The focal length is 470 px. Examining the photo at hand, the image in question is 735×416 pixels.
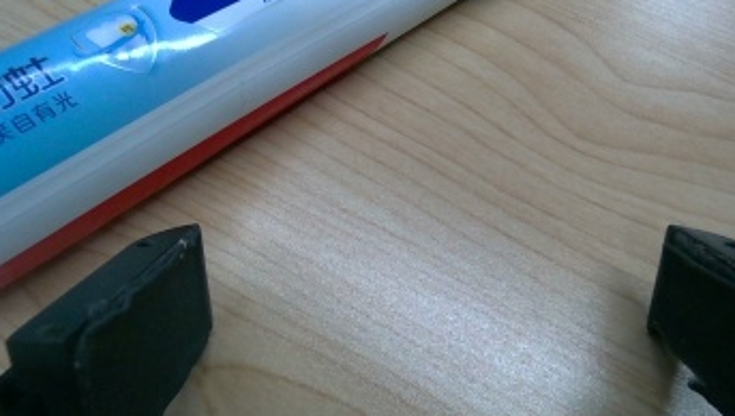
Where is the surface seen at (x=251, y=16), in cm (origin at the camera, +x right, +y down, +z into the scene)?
(-2.5, -4.2, 10.3)

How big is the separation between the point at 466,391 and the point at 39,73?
3.98 inches

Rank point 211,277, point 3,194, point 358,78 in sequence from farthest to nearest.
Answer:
point 358,78 > point 211,277 > point 3,194

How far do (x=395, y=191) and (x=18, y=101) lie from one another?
7.6cm

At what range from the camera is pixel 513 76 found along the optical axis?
12.9cm

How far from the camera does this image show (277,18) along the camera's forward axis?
105mm

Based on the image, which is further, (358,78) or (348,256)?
(358,78)

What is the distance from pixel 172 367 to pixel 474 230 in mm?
68

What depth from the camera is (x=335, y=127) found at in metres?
0.123

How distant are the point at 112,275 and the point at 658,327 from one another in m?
0.100

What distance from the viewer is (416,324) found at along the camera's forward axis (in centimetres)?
9.8

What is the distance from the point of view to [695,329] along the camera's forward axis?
0.072 m

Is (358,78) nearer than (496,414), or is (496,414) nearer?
(496,414)

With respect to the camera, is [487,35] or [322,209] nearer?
[322,209]

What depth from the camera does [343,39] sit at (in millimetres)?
115

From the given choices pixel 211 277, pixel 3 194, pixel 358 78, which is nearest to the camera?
pixel 3 194

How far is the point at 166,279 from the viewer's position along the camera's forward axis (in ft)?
0.237

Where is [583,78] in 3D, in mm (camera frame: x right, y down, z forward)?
(60, -36, 127)

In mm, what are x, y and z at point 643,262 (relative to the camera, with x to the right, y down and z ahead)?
(63, 12, 102)

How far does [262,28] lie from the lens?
0.339 ft

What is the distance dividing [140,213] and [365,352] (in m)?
0.064

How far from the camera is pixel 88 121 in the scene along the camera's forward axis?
90mm
